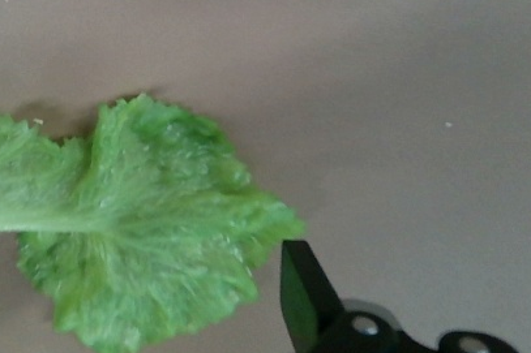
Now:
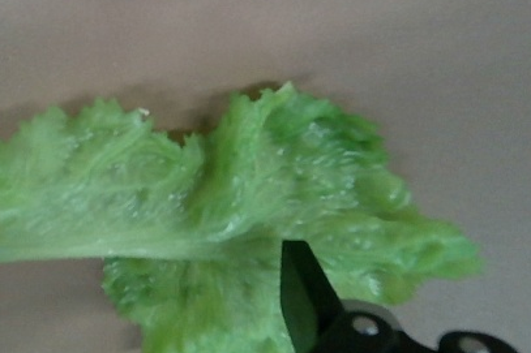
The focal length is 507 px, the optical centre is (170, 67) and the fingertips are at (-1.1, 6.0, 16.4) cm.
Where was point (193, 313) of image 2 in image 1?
[88, 280]
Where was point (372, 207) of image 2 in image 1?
[221, 187]
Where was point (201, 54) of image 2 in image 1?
[79, 76]
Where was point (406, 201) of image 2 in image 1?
[247, 180]
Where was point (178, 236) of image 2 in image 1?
[62, 214]
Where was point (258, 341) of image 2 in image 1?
[142, 300]
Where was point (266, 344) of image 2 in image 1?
[154, 305]
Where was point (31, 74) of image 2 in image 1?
out of view
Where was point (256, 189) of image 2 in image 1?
[125, 176]
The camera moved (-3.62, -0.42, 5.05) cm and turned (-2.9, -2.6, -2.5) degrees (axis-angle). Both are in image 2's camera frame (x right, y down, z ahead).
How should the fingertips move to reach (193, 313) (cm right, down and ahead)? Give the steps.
Same point in image 1: (88, 280)
Lens distortion: small
Without the rotation = (88, 280) rotated by (2.9, 2.6, 2.5) degrees = (104, 246)
Disparity in x = 104 - 193 = -89 px
Pixels from centre = 104 - 170 = -66 px
Depth = (focal length * move right - pixels from centre * move ahead) / disparity = (507 * (-3.62) - (-66) * 5.05) / (-89) = (-1835.34 - (-333.3)) / (-89) = -1502.04 / (-89) = 16.9 cm
Right of the camera = (x - centre x) * depth / focal length = (193 - 170) * 16.9 / 507 = 0.8 cm
Down from the camera = (y - centre y) * depth / focal length = (313 - 67) * 16.9 / 507 = 8.2 cm
From the fingertips = (right, down, depth) - fingertips = (0.8, 8.2, 16.9) - (-1.1, 6.0, 16.4) = (1.9, 2.2, 0.5) cm
Would the fingertips close on that exact spot? no
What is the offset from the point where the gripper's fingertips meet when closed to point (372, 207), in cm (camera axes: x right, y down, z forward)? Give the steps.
Same point in image 1: (221, 187)
Lens distortion: small
Without the rotation = (221, 187) rotated by (2.9, 2.6, 2.5) degrees = (239, 163)
Disparity in x = 239 - 372 = -133 px
Pixels from centre = 239 - 170 = 69 px
Depth = (focal length * move right - pixels from centre * move ahead) / disparity = (507 * (-3.62) - 69 * 5.05) / (-133) = (-1835.34 - 348.45) / (-133) = -2183.79 / (-133) = 16.4 cm
Right of the camera = (x - centre x) * depth / focal length = (372 - 170) * 16.4 / 507 = 6.5 cm
Down from the camera = (y - centre y) * depth / focal length = (207 - 67) * 16.4 / 507 = 4.5 cm
From the fingertips = (right, down, depth) - fingertips = (6.5, 4.5, 16.4) - (-1.1, 6.0, 16.4) = (7.6, -1.5, 0.0) cm
Would the fingertips close on that exact spot? no
